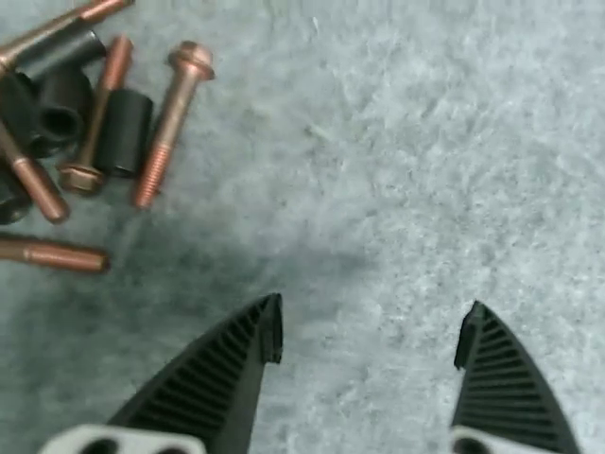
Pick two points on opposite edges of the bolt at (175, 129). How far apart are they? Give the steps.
Actual size: about 6.4 cm
Endpoints: (163, 180), (197, 43)
Size in the image = sqrt((197 - 163)^2 + (180 - 43)^2) = 141 px
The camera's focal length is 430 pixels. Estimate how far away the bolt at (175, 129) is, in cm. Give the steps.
Depth = focal length * actual size / size in the image = 430 * 6.4 / 141 = 19.5 cm
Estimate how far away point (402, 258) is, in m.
0.176
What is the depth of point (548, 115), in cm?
18.6
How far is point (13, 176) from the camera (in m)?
0.178
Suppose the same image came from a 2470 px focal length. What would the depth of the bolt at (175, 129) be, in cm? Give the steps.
Depth = focal length * actual size / size in the image = 2470 * 6.4 / 141 = 112.1 cm
